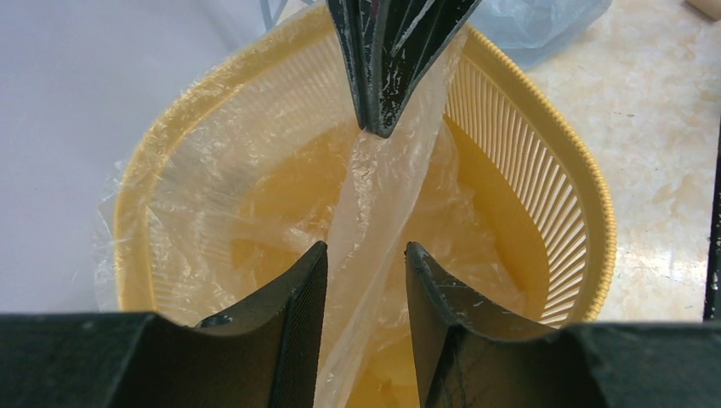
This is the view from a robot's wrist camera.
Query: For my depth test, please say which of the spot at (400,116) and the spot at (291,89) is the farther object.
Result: The spot at (291,89), I'd say.
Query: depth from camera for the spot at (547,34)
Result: I'd say 47.1 cm.
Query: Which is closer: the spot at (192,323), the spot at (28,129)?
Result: The spot at (192,323) is closest.
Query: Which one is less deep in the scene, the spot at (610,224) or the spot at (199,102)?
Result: The spot at (610,224), by the look of it.
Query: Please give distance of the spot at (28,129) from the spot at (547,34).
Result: Around 66.9 cm, point to point.
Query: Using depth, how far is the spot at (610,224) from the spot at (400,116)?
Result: Approximately 9.8 cm.
